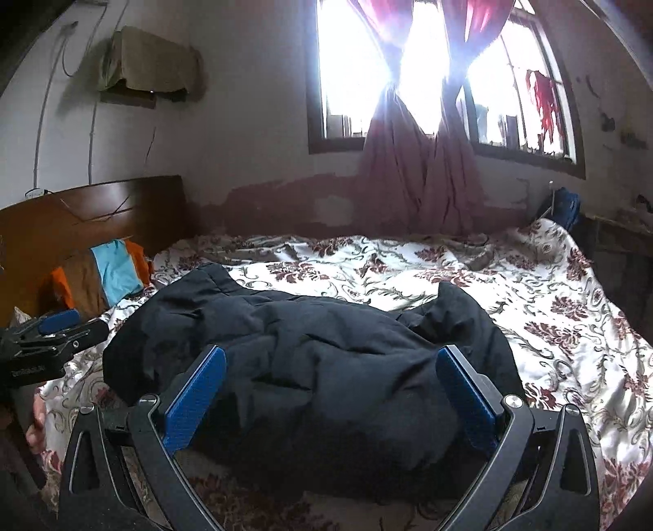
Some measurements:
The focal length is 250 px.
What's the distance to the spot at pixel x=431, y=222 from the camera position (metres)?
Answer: 1.202 metres
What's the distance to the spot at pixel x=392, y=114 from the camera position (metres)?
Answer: 1.117 metres
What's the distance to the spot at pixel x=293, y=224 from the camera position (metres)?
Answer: 1.388 metres
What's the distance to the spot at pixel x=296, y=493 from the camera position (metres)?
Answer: 0.146 metres
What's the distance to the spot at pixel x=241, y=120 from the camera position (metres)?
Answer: 1.254 metres
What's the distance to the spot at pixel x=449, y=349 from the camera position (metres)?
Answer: 0.110 metres
